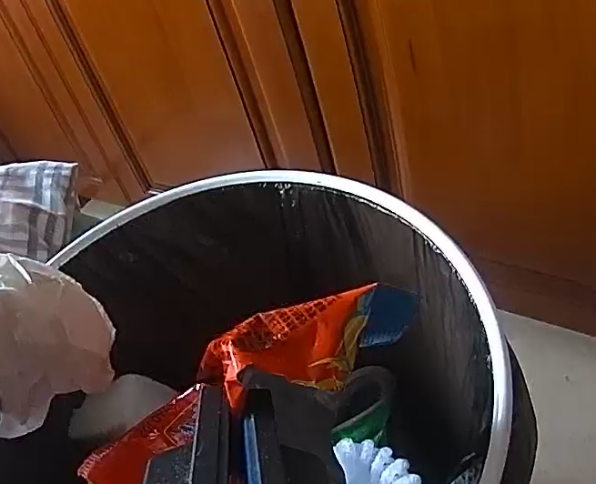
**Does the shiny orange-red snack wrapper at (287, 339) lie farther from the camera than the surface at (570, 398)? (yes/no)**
No.

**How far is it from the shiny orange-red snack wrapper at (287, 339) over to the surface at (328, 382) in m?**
0.014

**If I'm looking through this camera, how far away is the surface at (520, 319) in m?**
0.705

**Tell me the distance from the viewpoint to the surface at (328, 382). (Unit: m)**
0.126

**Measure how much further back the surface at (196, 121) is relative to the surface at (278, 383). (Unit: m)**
0.627

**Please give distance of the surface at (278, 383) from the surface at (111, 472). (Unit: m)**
0.062

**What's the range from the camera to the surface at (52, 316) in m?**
0.132

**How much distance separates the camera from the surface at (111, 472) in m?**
0.139

